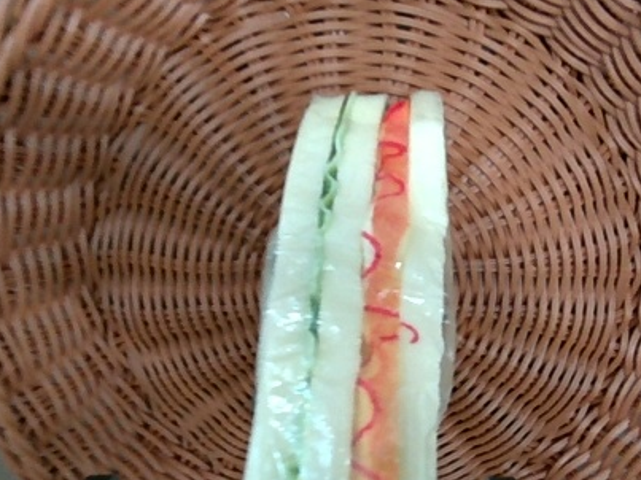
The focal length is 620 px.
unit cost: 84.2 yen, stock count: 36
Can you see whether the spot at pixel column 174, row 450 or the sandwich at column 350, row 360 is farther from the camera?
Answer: spot at pixel column 174, row 450
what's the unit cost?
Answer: 84.2 yen
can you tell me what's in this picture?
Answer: a layered sandwich in clear plastic wrap is sitting in a brown woven basket.
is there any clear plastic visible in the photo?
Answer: yes, there's shiny clear plastic around the item in the middle.
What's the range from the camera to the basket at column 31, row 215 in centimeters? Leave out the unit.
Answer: 23.6
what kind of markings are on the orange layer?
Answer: red squiggly lines
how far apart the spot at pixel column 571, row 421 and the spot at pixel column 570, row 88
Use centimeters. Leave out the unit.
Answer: 13.6
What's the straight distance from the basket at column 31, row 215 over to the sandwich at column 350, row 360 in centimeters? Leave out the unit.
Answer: 14.4
